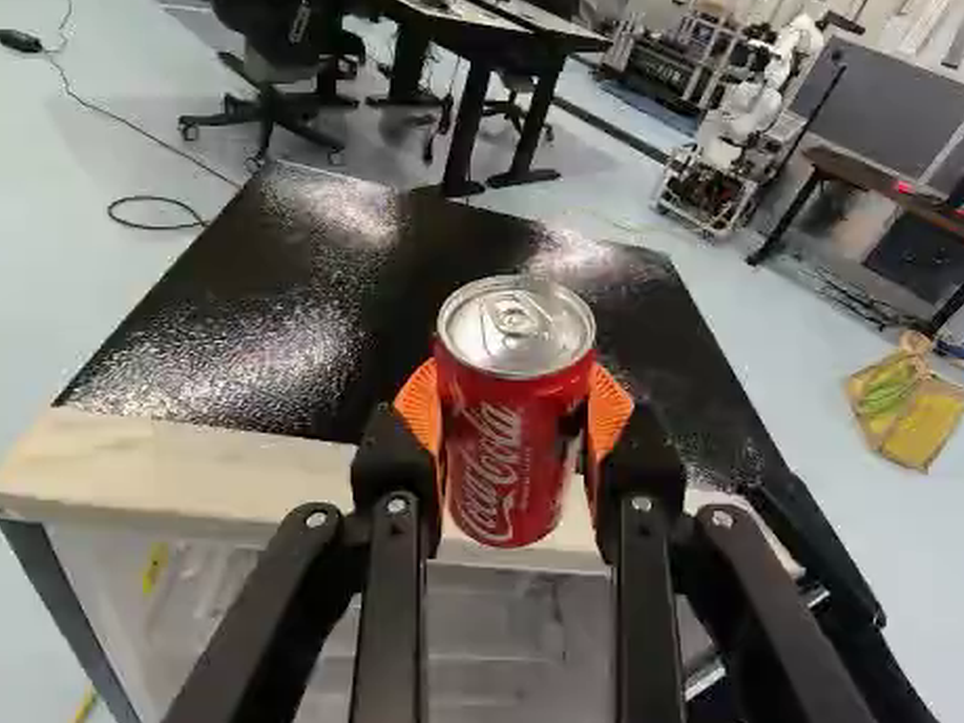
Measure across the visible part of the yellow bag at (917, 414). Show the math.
Physical size ~ 37.3 cm
Endpoints: (877, 364), (942, 446)
Size in the image = sqrt((942 - 877)**2 + (446 - 364)**2) = 105 px
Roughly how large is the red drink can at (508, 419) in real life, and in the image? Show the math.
Physical size ~ 8.3 cm
Endpoints: (500, 545), (519, 278)
Size in the image = sqrt((519 - 500)**2 + (545 - 278)**2) = 268 px
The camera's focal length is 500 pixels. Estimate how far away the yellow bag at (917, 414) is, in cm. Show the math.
Distance = focal length * physical size / size in the image = 500 * 37.3 / 105 = 177.6 cm
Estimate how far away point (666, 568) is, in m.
0.109
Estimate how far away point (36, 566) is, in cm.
25.9
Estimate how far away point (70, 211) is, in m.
1.487
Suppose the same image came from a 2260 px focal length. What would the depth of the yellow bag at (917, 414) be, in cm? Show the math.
Distance = focal length * physical size / size in the image = 2260 * 37.3 / 105 = 802.8 cm
